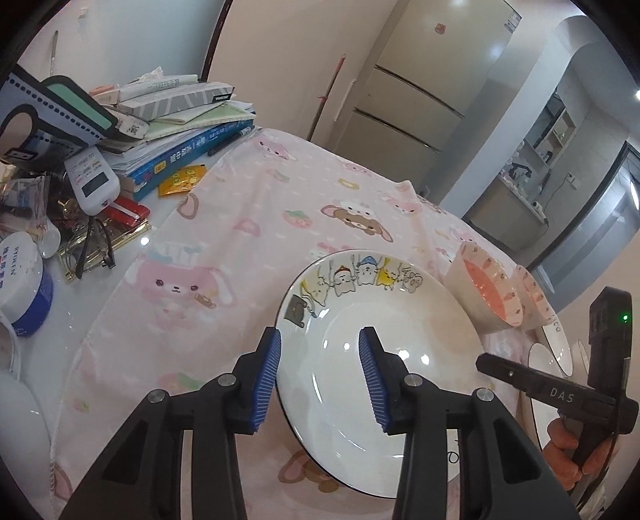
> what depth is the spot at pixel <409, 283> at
It's 230 millimeters away.
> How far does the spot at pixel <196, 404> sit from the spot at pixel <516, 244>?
Roughly 2350 millimeters in a straight line.
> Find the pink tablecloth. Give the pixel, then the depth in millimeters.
<248, 224>, 223 millimeters
